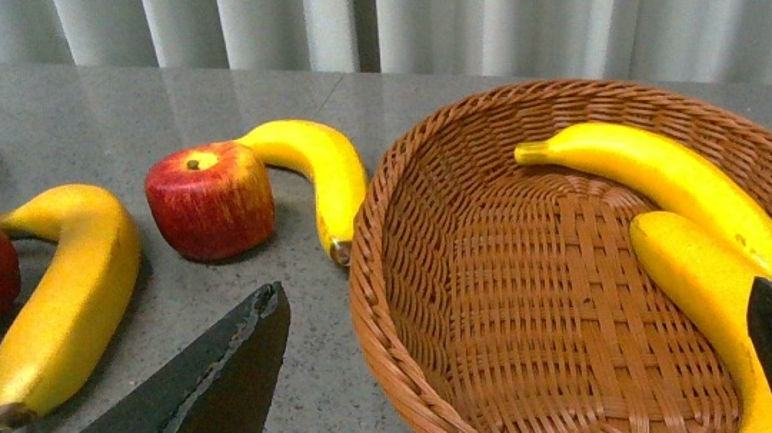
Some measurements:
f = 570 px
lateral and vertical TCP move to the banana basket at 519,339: 23 millimeters to the right, 148 millimeters down
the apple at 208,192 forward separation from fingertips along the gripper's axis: 199 millimeters
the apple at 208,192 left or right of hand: Left
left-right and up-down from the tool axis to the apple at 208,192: 152 millimeters to the left, 107 millimeters down
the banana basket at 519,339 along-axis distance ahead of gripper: 128 millimeters
